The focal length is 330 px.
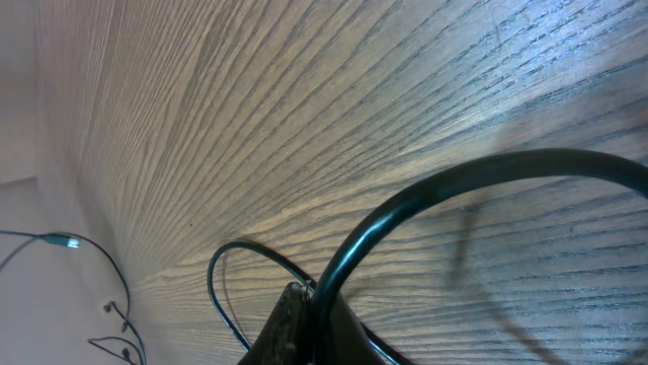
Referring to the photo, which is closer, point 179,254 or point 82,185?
point 179,254

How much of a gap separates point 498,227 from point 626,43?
6.8 centimetres

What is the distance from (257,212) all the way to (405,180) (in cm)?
11.9

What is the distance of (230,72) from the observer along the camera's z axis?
0.200m

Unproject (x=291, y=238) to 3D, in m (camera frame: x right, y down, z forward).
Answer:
(-0.020, 0.037, 0.213)

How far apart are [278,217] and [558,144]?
0.155 meters

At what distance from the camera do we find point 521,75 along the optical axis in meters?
0.104

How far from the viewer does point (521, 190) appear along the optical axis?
0.378 feet

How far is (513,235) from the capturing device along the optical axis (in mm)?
122

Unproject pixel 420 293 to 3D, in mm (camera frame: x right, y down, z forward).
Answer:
(48, 54, 159)

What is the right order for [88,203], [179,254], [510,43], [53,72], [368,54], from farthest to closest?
1. [88,203]
2. [53,72]
3. [179,254]
4. [368,54]
5. [510,43]

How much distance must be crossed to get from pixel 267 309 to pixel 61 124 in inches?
19.13

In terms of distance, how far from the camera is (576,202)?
106 mm

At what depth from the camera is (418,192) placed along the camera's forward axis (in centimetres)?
6.9

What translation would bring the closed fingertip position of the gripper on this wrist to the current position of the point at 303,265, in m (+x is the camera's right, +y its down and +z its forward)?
(-0.012, 0.020, 0.119)

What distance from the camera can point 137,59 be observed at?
27.4 cm

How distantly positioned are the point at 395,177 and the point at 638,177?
7.9 cm

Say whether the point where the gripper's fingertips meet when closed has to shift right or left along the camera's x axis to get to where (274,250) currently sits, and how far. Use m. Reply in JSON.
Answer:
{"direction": "left", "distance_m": 0.032}

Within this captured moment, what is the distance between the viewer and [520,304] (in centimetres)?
12.8

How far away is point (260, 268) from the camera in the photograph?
0.250 metres

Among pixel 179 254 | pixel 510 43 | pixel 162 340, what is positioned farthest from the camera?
pixel 162 340

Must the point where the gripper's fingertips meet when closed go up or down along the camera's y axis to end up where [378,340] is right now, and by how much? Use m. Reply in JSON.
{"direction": "down", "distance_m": 0.057}

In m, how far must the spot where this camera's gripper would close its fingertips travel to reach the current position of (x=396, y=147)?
0.076

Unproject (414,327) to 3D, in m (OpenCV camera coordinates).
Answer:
(0.048, 0.076, 0.168)

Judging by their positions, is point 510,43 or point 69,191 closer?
point 510,43

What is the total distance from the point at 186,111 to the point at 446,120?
7.71 inches

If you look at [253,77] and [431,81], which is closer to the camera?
[431,81]
